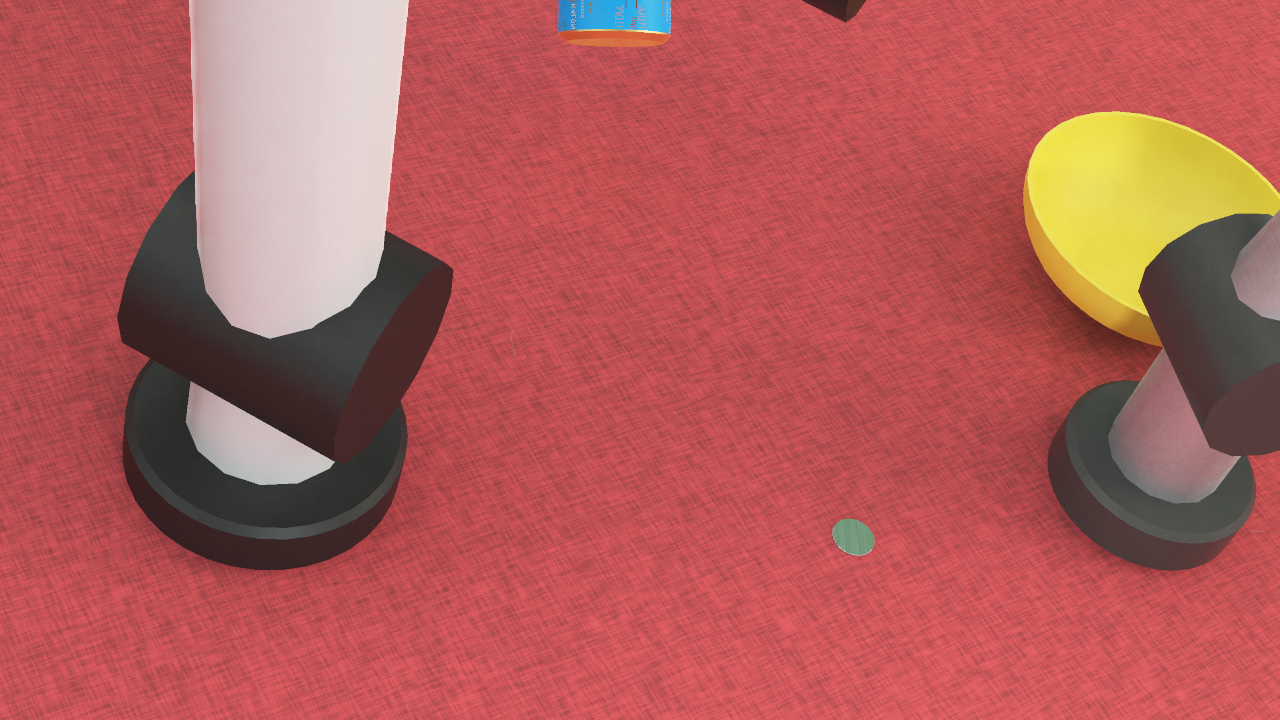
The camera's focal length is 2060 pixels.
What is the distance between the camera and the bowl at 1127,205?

Approx. 134.5 centimetres.

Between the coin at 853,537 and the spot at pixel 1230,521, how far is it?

Approx. 21.6 centimetres.

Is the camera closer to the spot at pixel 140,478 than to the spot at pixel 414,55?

Yes.

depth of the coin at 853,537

Approx. 112.4 centimetres.

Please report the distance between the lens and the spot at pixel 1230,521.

Approx. 115.3 centimetres.

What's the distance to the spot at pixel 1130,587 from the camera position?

Approx. 115.1 centimetres.

